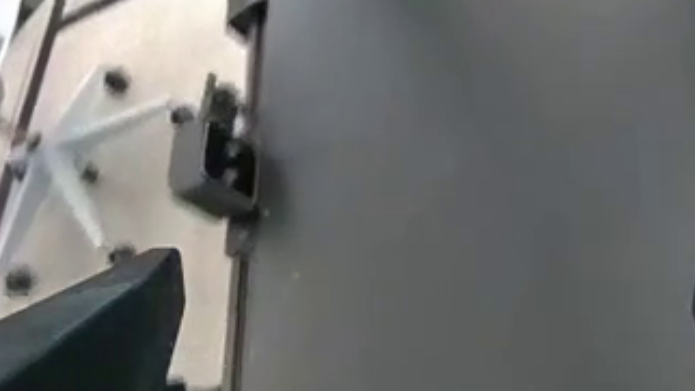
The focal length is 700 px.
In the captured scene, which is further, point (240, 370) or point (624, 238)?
point (240, 370)

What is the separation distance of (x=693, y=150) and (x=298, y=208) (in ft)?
0.678

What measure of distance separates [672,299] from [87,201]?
174.8cm

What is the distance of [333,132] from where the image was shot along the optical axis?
0.408 m

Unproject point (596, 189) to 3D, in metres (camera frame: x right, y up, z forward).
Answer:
(0.112, 0.003, 0.309)

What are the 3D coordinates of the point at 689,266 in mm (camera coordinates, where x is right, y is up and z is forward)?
(137, -28, 275)

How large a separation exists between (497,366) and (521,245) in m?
0.055

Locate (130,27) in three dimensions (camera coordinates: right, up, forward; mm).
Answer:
(-723, 565, 2339)

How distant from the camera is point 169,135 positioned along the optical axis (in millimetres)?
1926

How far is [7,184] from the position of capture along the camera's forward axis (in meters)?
2.326

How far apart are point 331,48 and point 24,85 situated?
7.921 feet

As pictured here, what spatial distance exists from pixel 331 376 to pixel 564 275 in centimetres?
12.1

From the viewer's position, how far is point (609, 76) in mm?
327

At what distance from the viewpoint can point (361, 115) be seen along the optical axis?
0.402 m

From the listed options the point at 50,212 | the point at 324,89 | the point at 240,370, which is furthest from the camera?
the point at 50,212

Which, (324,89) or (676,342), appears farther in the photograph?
(324,89)

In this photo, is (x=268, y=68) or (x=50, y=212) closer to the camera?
(x=268, y=68)

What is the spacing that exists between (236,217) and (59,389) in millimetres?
338

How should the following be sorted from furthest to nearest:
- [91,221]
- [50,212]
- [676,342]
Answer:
[50,212], [91,221], [676,342]

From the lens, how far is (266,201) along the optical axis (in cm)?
41.3

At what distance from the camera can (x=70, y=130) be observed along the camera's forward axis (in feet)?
6.421

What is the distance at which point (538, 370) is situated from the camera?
0.291 metres

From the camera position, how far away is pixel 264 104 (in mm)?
450
